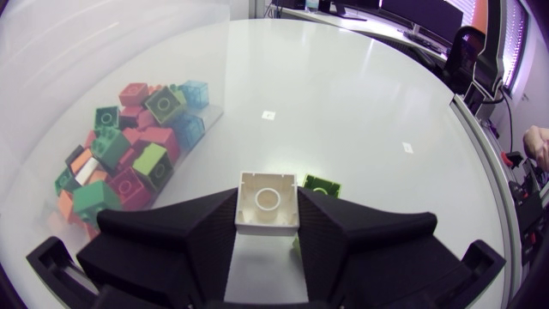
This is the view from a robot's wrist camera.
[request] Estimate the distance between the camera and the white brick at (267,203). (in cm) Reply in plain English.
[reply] Looking through the camera, the white brick at (267,203) is about 10.2 centimetres away.
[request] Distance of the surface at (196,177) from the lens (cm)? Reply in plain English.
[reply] From where the picture was taken, the surface at (196,177) is about 17.5 centimetres away.
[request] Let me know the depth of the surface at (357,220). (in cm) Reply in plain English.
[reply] The surface at (357,220) has a depth from the camera of 4.8 centimetres.
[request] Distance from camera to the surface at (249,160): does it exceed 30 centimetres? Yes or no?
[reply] No.
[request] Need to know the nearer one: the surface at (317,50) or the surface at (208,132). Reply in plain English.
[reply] For the surface at (317,50) versus the surface at (208,132), closer to the camera is the surface at (208,132).
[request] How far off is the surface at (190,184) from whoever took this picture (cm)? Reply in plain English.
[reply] The camera sees the surface at (190,184) at a depth of 16.9 centimetres.
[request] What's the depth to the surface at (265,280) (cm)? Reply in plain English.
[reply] In camera coordinates, the surface at (265,280) has a depth of 11.3 centimetres.
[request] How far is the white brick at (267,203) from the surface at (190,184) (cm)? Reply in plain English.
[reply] The white brick at (267,203) and the surface at (190,184) are 9.7 centimetres apart.
